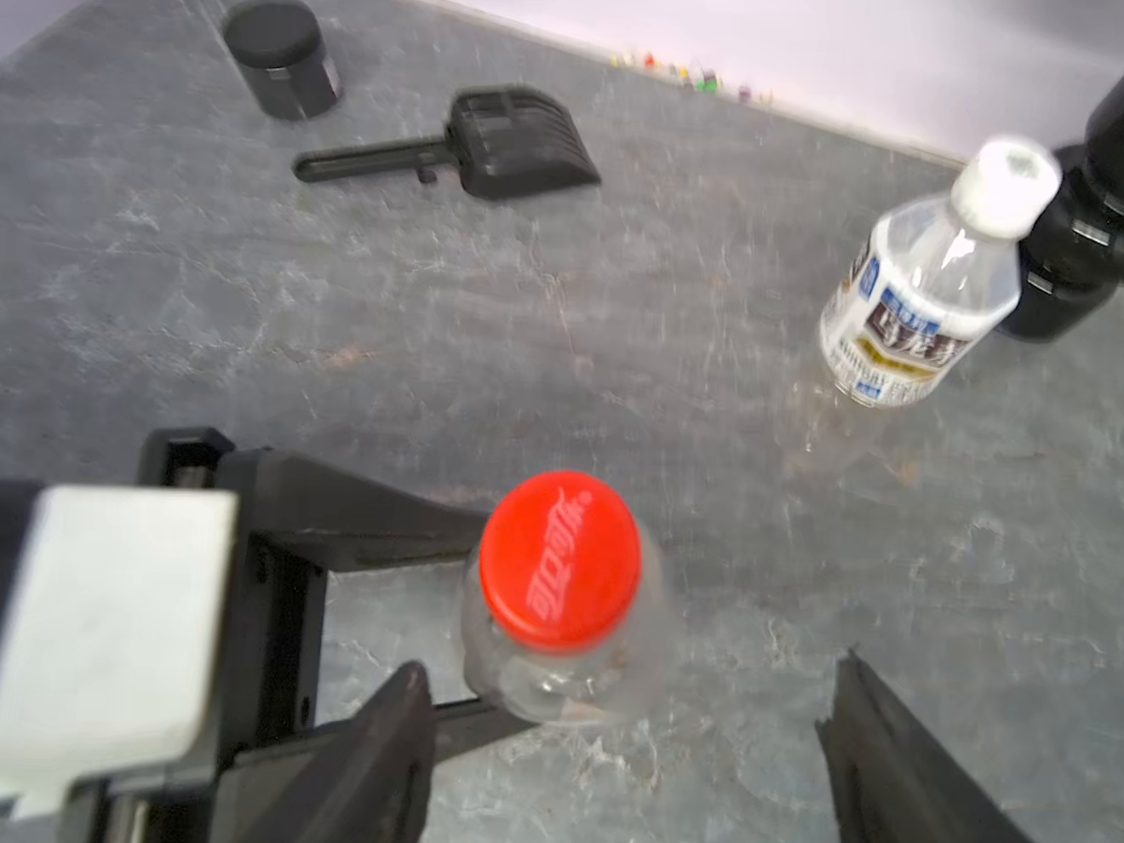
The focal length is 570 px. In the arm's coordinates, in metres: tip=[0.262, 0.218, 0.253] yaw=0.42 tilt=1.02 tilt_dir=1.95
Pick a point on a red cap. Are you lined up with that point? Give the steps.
Red cap: at (559, 556)
Spot straight below the gripper: (596, 735)
Gap right in the image ≈ -0.014 m
Gap up in the image ≈ 0.020 m
Image right, in the arm's axes = (cos(yaw), sin(yaw)) = (cos(0.42), sin(0.42)) = (0.913, 0.408)
Image up, in the arm's axes = (-sin(yaw), cos(yaw)) = (-0.408, 0.913)
Move = gap right · image right + gap up · image up = -0.014 · (0.913, 0.408) + 0.020 · (-0.408, 0.913) = (-0.021, 0.013) m
Goal = tip + move = (0.262, 0.218) + (-0.021, 0.013) = (0.241, 0.231) m
Distance to move = √((-0.021)² + 0.013²) = 0.025 m
Lined up (within 0.02 m)? 0.025 ≥ 0.02, so no
